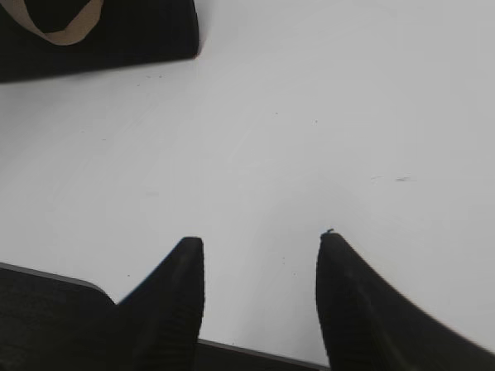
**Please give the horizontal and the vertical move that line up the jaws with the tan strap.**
0.169m to the left, 0.054m up

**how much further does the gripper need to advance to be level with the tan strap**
0.346m

